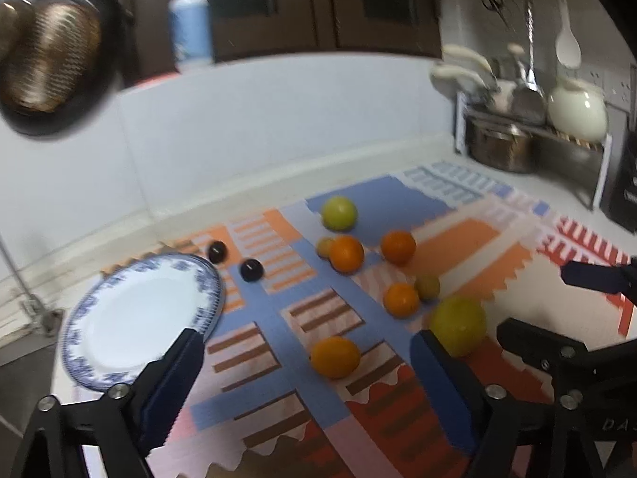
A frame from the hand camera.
Input: Would nudging the camera rightward bring the plate at (134, 315) closer to the middle of the view?
Output: no
Input: After a quarter turn to the left, which edge would the plate at (134, 315) be closer to, the bottom or top?
Output: bottom
